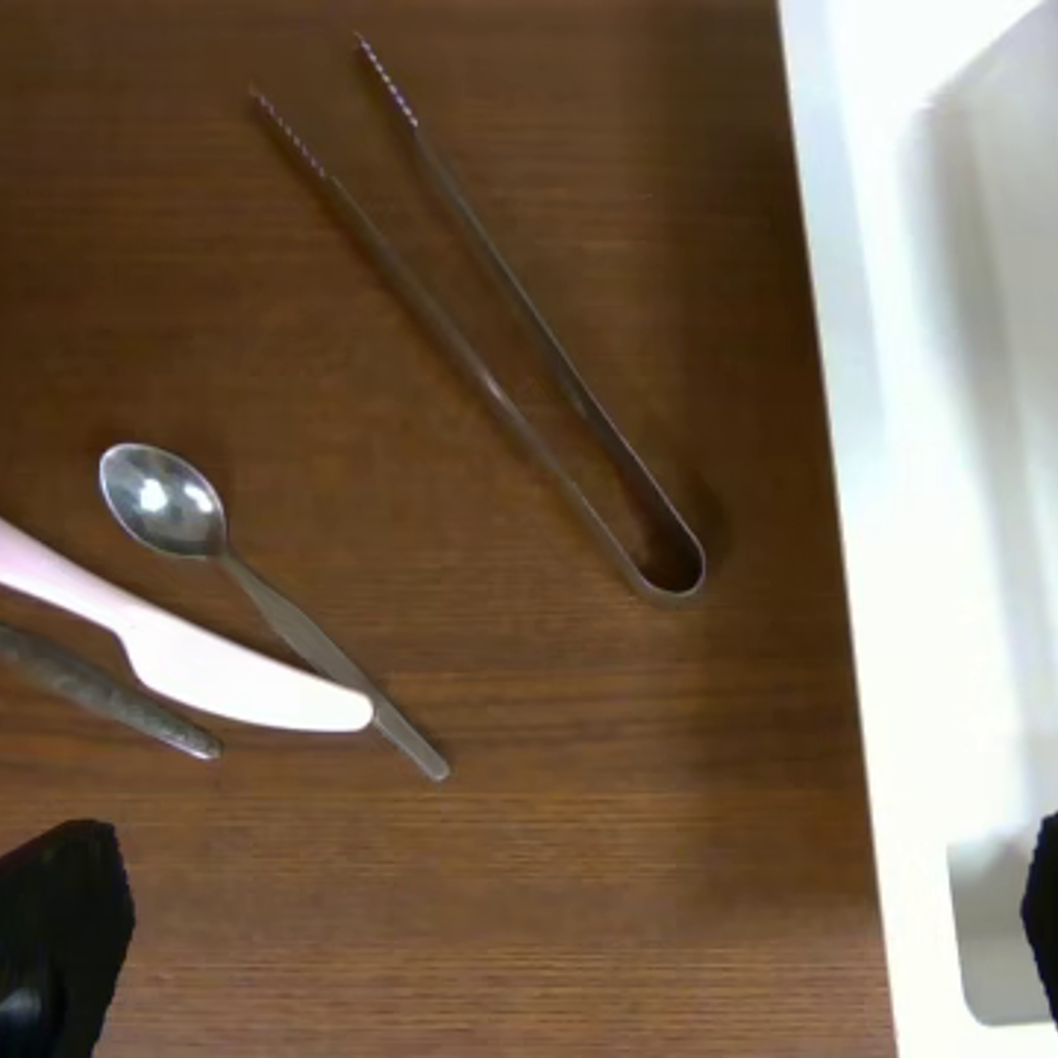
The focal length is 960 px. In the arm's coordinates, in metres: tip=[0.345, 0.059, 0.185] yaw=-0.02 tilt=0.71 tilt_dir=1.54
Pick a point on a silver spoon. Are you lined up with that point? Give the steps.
Silver spoon: at (160, 498)
Where the gripper would land if lowered vertically: (573, 808)
Offset right in the picture ≈ -0.124 m
Offset up in the picture ≈ 0.088 m
Picture right, in the arm's axes = (cos(yaw), sin(yaw)) = (cos(-0.02), sin(-0.02)) = (1.000, -0.020)
Picture up, in the arm's axes = (-sin(yaw), cos(yaw)) = (0.020, 1.000)
Move = offset right * picture right + offset up * picture up = -0.124 * (1.000, -0.020) + 0.088 * (0.020, 1.000) = (-0.122, 0.090) m
Target = tip + move = (0.345, 0.059) + (-0.122, 0.090) = (0.223, 0.149) m
Length of the move = sqrt((-0.122)^2 + 0.090^2) = 0.152 m
Lined up (within 0.02 m)? 0.152 >= 0.02, so no
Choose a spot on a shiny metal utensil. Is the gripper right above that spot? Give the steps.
Shiny metal utensil: at (671, 583)
Where the gripper would land if lowered vertically: (573, 808)
Offset right in the picture ≈ 0.030 m
Offset up in the picture ≈ 0.068 m
Picture right, in the arm's axes = (cos(yaw), sin(yaw)) = (cos(-0.02), sin(-0.02)) = (1.000, -0.020)
Picture up, in the arm's axes = (-sin(yaw), cos(yaw)) = (0.020, 1.000)
Move = offset right * picture right + offset up * picture up = 0.030 * (1.000, -0.020) + 0.068 * (0.020, 1.000) = (0.031, 0.067) m
Target = tip + move = (0.345, 0.059) + (0.031, 0.067) = (0.376, 0.126) m
Length of the move = sqrt(0.031^2 + 0.067^2) = 0.074 m
Lined up (within 0.02 m)? 0.074 >= 0.02, so no
